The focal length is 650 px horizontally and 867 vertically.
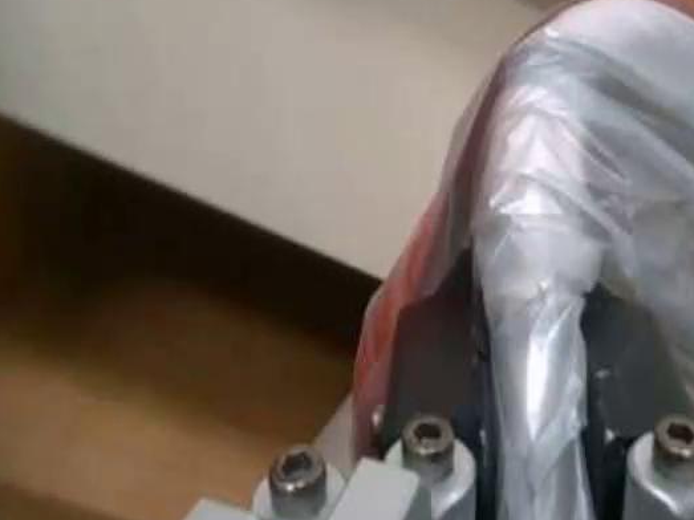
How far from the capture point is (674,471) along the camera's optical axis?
0.084m

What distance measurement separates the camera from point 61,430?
1.652ft

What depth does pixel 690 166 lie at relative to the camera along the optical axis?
0.125 m

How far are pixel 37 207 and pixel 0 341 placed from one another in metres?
0.087

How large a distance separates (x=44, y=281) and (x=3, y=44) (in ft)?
1.009

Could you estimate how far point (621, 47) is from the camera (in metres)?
0.122

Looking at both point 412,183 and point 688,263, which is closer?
point 688,263

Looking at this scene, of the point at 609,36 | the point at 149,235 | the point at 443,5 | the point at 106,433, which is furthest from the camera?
the point at 149,235

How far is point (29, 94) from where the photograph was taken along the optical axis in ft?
1.034

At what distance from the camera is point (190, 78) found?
0.296 m

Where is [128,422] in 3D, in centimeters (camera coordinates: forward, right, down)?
(52.0, -16.1, 9.2)

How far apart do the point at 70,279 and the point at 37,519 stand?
0.167 metres

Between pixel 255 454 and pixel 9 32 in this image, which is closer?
pixel 9 32

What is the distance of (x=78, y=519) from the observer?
1.565 ft

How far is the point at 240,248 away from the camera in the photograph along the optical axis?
0.687 m

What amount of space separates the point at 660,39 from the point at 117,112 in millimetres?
248

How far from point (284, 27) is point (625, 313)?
0.199m

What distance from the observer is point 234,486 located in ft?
1.670

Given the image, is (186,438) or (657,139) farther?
(186,438)

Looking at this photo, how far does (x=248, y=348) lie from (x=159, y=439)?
0.109 meters

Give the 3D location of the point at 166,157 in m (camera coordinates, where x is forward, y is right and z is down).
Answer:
(0.315, -0.080, -0.035)

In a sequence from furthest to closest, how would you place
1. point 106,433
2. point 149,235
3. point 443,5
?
point 149,235
point 106,433
point 443,5

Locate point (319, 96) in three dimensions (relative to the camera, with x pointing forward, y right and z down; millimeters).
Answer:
(289, -11, -53)
